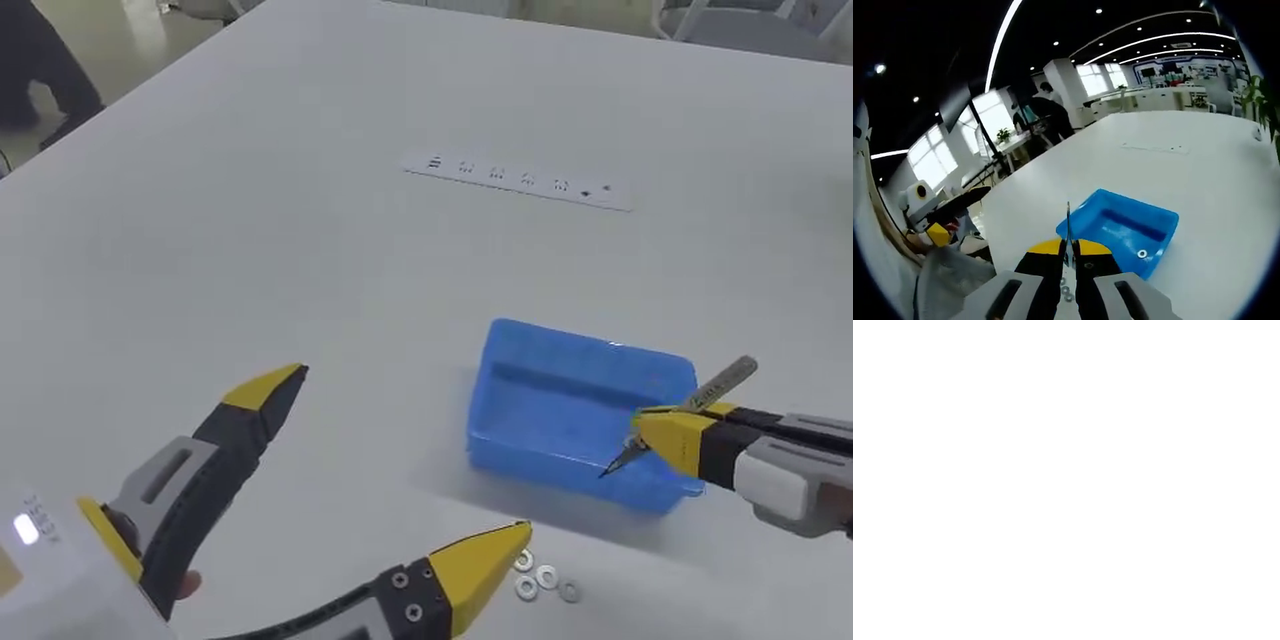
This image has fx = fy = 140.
### Point (1022, 161) closer than 800 cm to the lens?
A) No
B) Yes
B

### Say the depth of point (1061, 186).
A) 93.3 cm
B) 20.7 cm
C) 43.9 cm
D) 198.1 cm
C

### Which one is closer up, point (1115, 119) or the person at (1047, 110)?
A) point (1115, 119)
B) the person at (1047, 110)
A

